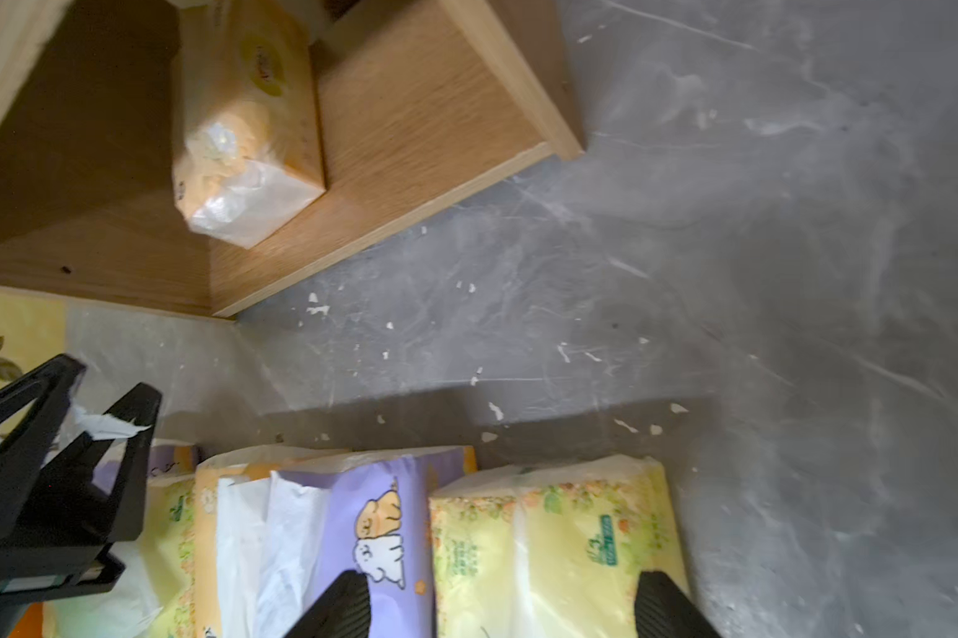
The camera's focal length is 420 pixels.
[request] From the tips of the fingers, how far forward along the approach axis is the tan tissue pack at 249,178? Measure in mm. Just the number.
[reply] 198
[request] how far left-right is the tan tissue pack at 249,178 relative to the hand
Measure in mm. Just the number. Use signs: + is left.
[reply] 147
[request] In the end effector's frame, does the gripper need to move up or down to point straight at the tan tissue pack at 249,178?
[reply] up
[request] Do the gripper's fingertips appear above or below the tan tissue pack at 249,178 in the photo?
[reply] below
